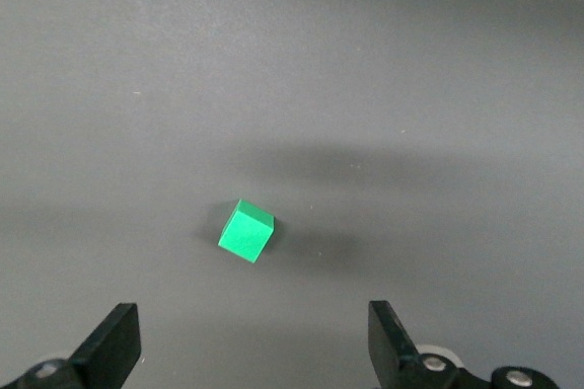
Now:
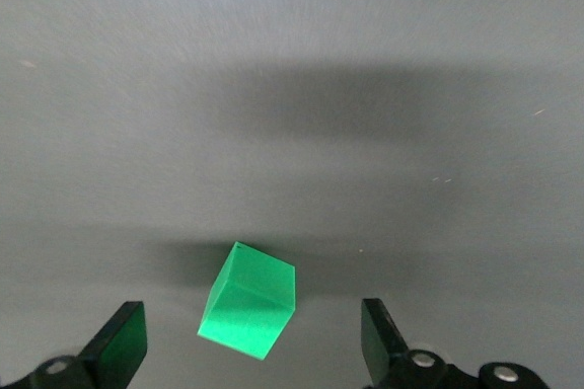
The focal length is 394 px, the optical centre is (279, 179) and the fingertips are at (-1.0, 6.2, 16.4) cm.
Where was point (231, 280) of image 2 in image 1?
[238, 211]
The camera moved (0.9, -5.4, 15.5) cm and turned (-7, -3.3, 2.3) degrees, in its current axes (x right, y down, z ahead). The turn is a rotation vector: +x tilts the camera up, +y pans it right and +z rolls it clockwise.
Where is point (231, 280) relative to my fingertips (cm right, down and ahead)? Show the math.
Match in image 1: (238, 211)
Lens distortion: small
Without the rotation = (238, 211) rotated by (7, 3.3, -2.3) degrees = (261, 164)
Disparity in y = 164 - 280 = -116 px
Pixels from centre = 164 - 179 = -15 px
Depth = (focal length × move down - pixels from centre × move ahead) / disparity = (394 × (-5.4) - (-15) × 15.5) / (-116) = (-2127.6 - (-232.5)) / (-116) = -1895.1 / (-116) = 16.3 cm
Right of the camera = (x - centre x) × depth / focal length = (231 - 279) × 16.3 / 394 = -2.0 cm
Down from the camera = (y - centre y) × depth / focal length = (280 - 179) × 16.3 / 394 = 4.2 cm
Offset = (right, down, depth) - fingertips = (-2.0, 4.2, 16.3) - (-1.0, 6.2, 16.4) = (-1.0, -2.0, -0.1) cm
Between the fingers? no
